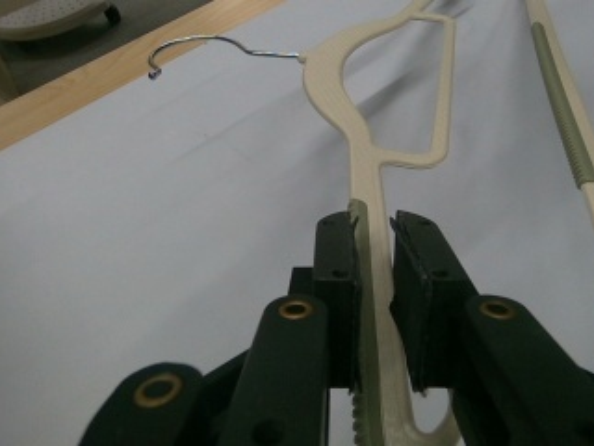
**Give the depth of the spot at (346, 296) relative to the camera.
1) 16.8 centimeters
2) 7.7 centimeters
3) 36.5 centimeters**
2)

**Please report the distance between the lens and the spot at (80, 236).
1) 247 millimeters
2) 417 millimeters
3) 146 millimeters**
1)

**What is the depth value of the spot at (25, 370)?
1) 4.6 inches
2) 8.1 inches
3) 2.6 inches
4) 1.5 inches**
2)

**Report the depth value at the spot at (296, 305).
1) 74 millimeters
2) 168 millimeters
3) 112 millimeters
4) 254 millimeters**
1)

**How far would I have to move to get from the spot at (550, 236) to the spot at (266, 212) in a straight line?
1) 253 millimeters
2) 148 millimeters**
2)

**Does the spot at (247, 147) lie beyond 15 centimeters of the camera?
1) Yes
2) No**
1)

